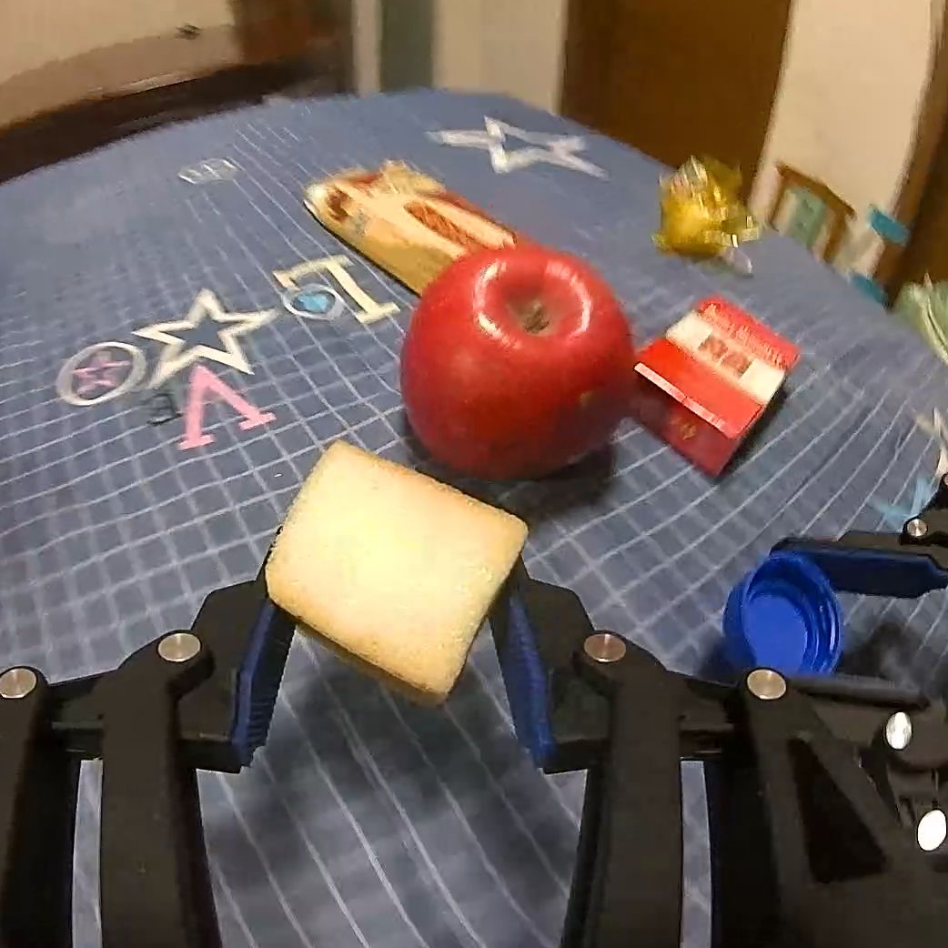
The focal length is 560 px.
<question>If the camera were focused on the red apple, would switching to the sponge mean focusing nearer?</question>
<answer>yes</answer>
<question>Which of the cap at (x=784, y=618) or the sponge would a right-to-left scan of the image pass over first?</question>
<answer>the cap</answer>
<question>Which of the red apple or the cap at (x=784, y=618) sits with a smaller gap to the image's upper border?</question>
<answer>the red apple</answer>
<question>Seen from the camera, does reaching the red apple from its left put the hand between the cap at (x=784, y=618) and the red apple?</question>
<answer>no</answer>
<question>Suppose the lens is sharp at the distance of the red apple. Is the sponge blurry from being in front of the focus or behind the focus?</question>
<answer>in front of the focus</answer>
<question>If told to leave out the narrower object, which of the sponge or the red apple would you keep?</question>
<answer>the red apple</answer>
